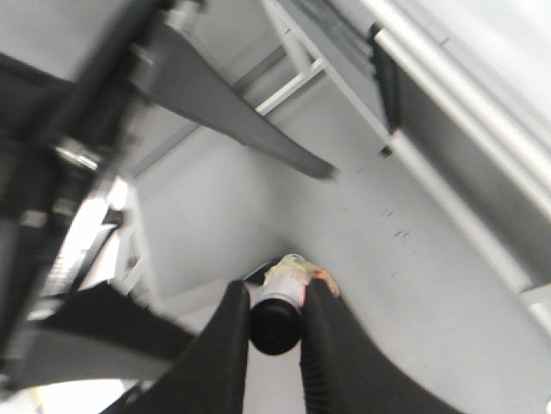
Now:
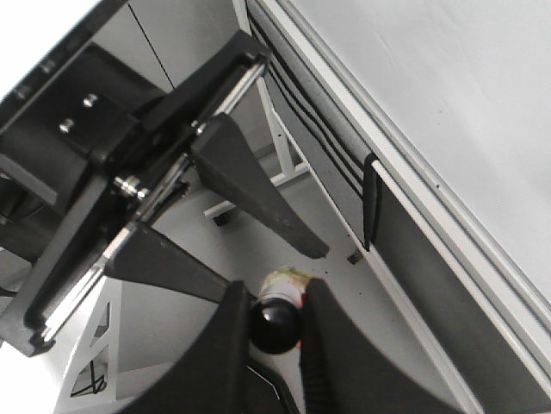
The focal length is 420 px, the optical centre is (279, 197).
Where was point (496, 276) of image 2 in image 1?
[526, 132]
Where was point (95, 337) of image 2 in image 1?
[130, 267]
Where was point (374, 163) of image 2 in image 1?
[380, 31]
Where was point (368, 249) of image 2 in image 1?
[394, 136]
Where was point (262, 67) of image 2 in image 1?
out of view
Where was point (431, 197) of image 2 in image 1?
[444, 57]
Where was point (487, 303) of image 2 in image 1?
[521, 165]
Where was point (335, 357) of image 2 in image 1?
on the gripper
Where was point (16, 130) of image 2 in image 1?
out of view
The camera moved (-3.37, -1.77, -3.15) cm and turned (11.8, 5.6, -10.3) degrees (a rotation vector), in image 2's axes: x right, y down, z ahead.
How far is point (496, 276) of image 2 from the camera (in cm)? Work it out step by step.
In image 1: (526, 132)
Lens distortion: small
Corrected for the turn = (526, 132) rotated by (-11.8, -5.6, 10.3) degrees = (473, 259)
Parallax in x = 473 - 496 = -23 px
Pixels from centre = 473 - 279 = 194 px
Depth = (focal length · move right - pixels from centre · move ahead) / parallax = (420 · (-3.37) - 194 · (-3.15)) / (-23) = (-1415.4 - (-611.1)) / (-23) = -804.3 / (-23) = 35.0 cm
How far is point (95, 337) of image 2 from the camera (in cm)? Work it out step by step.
In image 1: (130, 267)
Lens distortion: small
Corrected for the turn = (130, 267) rotated by (-11.8, -5.6, 10.3) degrees = (53, 330)
Parallax in x = 53 - 95 = -42 px
Pixels from centre = 53 - 279 = -226 px
Depth = (focal length · move right - pixels from centre · move ahead) / parallax = (420 · (-3.37) - (-226) · (-3.15)) / (-42) = (-1415.4 - 711.9) / (-42) = -2127.3 / (-42) = 50.7 cm
